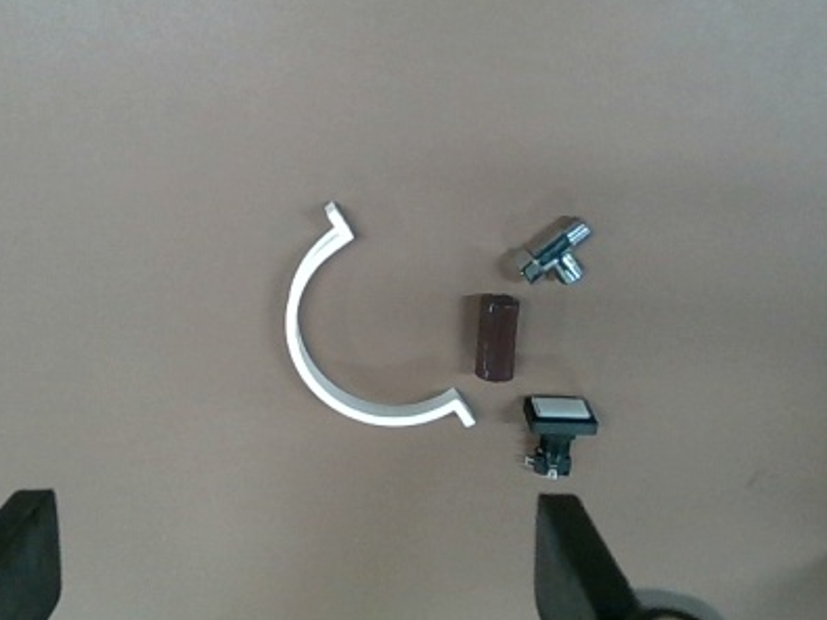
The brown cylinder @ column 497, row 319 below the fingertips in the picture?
no
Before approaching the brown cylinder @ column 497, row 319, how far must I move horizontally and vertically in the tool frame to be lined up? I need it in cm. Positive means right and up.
+11.9, -3.9
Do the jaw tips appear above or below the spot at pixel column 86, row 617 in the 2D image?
above
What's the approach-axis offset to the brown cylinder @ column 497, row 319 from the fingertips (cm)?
43.1
